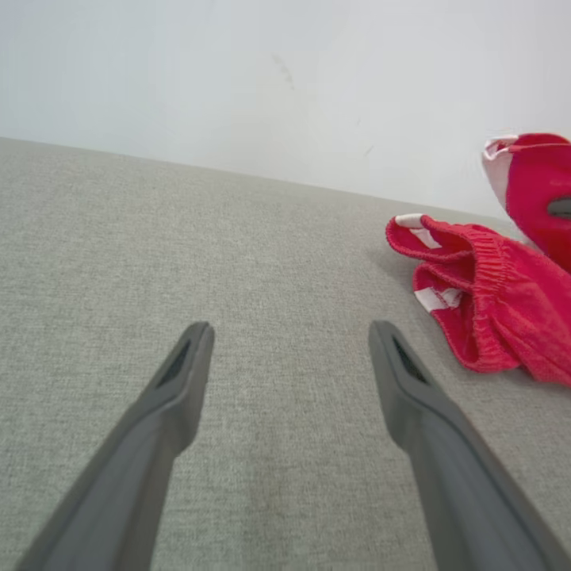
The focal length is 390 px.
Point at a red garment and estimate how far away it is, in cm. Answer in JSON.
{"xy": [515, 312], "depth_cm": 20.7}
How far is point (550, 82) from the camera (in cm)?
58.4
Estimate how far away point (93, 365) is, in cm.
16.9
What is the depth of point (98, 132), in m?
0.534
